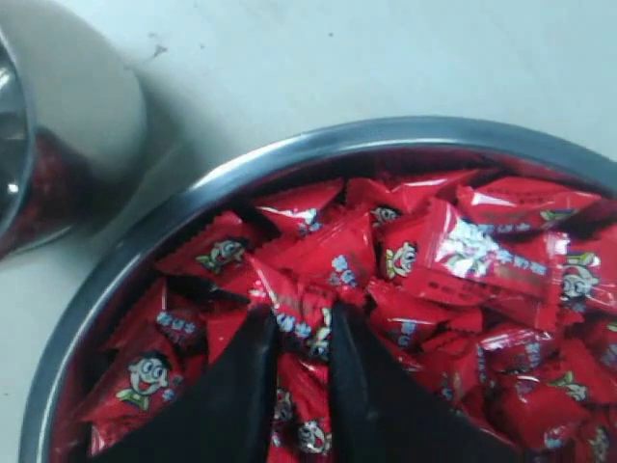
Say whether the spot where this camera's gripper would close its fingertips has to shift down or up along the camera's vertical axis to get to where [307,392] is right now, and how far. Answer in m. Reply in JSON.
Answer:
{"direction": "down", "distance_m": 0.027}

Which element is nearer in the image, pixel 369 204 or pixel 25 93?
pixel 25 93

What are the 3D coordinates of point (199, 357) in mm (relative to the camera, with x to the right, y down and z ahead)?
(-37, 49, 161)

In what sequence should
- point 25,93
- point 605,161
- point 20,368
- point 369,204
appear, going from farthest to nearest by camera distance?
point 20,368 > point 369,204 > point 605,161 > point 25,93

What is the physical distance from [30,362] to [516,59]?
203 millimetres

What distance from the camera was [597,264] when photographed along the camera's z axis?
0.14m

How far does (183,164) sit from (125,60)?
0.04 meters

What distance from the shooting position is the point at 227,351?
9.1 centimetres

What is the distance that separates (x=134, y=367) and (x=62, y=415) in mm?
27

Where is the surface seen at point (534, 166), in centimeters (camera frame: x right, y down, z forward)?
(6.3, -1.2, 13.2)

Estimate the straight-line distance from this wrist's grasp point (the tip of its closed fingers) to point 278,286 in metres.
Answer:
0.03

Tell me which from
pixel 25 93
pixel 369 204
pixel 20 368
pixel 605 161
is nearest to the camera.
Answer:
pixel 25 93

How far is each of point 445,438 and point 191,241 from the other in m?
0.09

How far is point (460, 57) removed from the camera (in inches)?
6.34

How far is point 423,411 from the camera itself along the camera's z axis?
72mm

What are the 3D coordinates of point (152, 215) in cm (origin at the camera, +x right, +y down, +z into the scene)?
(-4.3, 0.1, 13.3)

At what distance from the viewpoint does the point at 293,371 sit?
0.16 m

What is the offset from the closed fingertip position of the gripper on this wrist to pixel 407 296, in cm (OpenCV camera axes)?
(3.2, -0.5, 2.9)

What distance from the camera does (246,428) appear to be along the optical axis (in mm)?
66

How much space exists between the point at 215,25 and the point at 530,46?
0.11 m

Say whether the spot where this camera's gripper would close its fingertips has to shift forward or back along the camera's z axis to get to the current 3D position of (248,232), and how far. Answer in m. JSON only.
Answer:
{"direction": "forward", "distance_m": 0.025}

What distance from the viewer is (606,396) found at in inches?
6.36

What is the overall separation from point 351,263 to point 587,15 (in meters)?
0.11

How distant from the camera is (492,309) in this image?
14.4 cm

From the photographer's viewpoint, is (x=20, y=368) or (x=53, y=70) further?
(x=20, y=368)

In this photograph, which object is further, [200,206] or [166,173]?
[166,173]

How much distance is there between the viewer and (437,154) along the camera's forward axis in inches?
5.35
